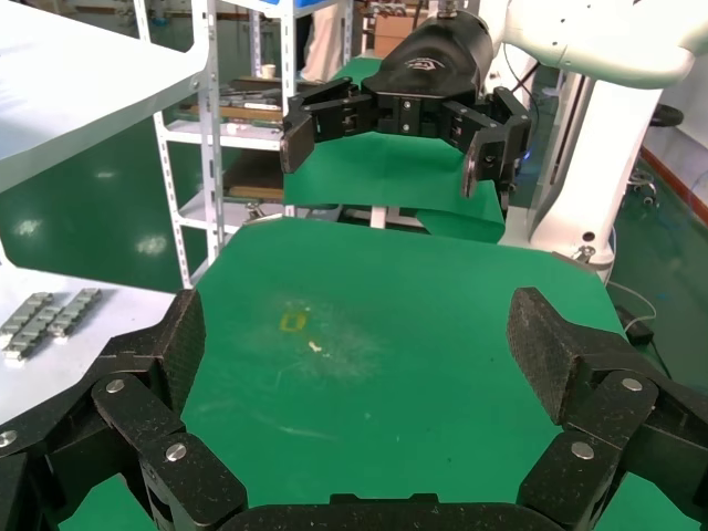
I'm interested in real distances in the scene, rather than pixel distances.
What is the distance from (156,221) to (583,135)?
213.8cm

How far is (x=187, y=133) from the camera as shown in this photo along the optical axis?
1987 mm

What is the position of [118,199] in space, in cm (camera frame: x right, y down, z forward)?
(-141.1, -39.5, 279.2)

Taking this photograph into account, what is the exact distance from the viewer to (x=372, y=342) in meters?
0.630

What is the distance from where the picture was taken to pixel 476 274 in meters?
0.783

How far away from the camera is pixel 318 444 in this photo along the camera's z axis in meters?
0.492

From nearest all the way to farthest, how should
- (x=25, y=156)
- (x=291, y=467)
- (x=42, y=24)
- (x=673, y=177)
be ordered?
1. (x=25, y=156)
2. (x=291, y=467)
3. (x=42, y=24)
4. (x=673, y=177)

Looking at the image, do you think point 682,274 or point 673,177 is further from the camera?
point 673,177

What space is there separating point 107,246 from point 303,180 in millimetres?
1505

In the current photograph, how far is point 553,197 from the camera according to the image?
7.268ft

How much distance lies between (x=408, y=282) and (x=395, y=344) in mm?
146

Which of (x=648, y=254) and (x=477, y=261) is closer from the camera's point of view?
(x=477, y=261)

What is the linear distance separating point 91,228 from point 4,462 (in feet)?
9.120

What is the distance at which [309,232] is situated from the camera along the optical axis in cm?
83.9

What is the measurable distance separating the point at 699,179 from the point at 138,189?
12.869ft

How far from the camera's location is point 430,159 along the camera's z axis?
1.495 meters

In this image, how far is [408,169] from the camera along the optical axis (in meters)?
1.487

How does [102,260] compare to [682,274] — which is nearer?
[102,260]

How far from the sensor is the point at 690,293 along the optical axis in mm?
2730

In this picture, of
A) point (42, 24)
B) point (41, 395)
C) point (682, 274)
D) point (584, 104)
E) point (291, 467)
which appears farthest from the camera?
point (682, 274)

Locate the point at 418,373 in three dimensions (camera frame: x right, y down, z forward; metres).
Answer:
(0.077, 0.131, 0.590)

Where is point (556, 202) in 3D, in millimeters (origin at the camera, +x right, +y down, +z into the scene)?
(888, -274, 2181)

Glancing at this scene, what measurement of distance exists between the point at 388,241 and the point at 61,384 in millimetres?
595
